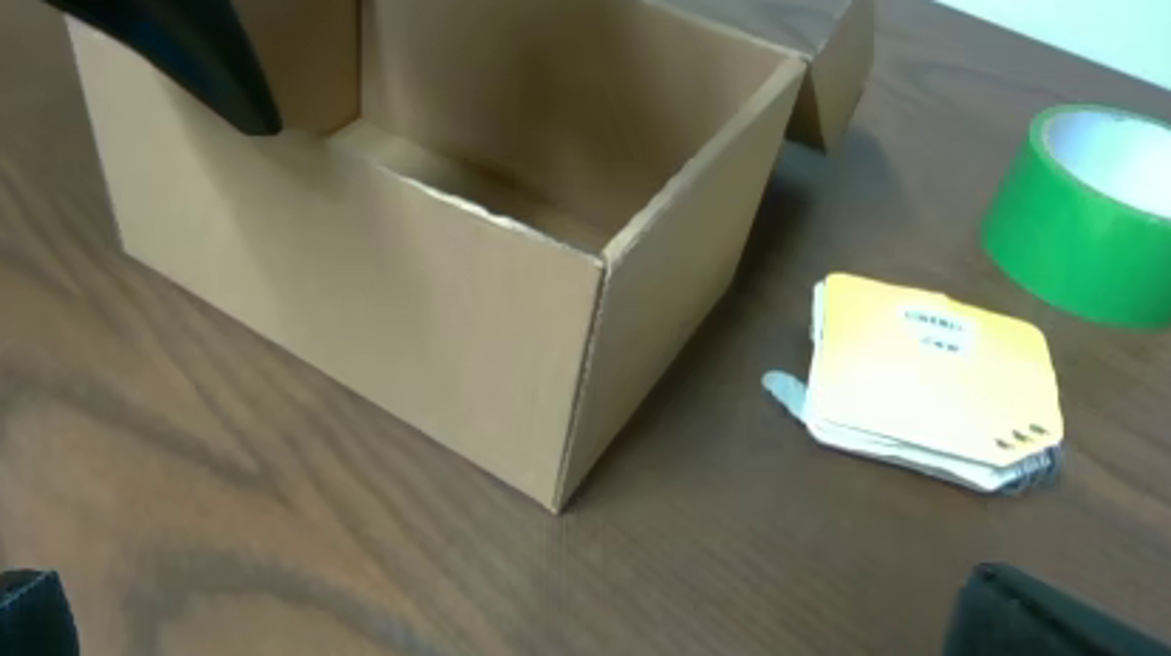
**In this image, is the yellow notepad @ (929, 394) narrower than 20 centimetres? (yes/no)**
Yes

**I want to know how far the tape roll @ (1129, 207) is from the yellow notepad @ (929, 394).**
Roughly 11.7 centimetres.

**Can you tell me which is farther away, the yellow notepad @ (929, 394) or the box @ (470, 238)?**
The yellow notepad is the farther one.

